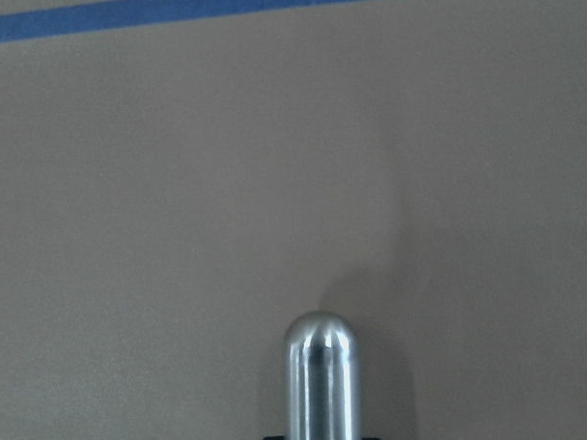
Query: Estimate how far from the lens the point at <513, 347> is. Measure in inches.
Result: 6.0 in.
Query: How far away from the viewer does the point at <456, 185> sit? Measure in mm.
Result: It's roughly 149 mm from the lens.
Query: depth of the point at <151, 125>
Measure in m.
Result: Close to 0.162 m.
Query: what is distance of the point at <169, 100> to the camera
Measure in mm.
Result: 160 mm.
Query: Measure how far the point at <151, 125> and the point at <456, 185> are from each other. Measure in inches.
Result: Straight line: 4.3 in.
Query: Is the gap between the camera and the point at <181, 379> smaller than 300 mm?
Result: yes
